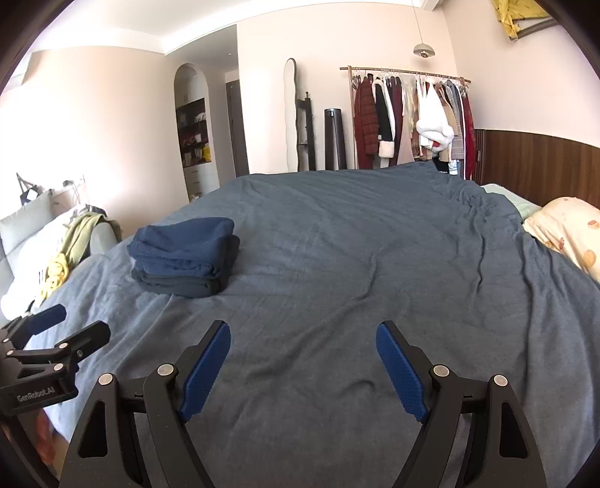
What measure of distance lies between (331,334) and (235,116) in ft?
13.339

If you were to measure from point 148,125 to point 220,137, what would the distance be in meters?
1.527

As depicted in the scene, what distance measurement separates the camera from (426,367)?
0.071 metres

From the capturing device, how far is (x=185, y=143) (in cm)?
348.5

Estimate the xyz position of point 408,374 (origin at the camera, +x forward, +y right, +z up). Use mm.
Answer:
(71, 39, -42)

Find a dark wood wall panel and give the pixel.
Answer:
[536, 165]

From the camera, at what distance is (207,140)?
3270 mm

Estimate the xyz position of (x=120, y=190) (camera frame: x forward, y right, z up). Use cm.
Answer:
(170.8, -180.3, 69.1)

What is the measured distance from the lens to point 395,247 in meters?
0.533

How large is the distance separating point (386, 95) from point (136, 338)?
181.0 centimetres

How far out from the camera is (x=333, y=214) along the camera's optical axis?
746 millimetres

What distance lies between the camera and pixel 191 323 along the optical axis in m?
0.339

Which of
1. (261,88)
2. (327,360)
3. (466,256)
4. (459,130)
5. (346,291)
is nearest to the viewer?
(327,360)

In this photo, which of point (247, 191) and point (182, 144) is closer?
point (247, 191)

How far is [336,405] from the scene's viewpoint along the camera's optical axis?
8.26 inches

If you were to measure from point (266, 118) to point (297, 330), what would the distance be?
2.137 m

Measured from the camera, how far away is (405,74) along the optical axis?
115.0 centimetres

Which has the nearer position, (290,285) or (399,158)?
(290,285)
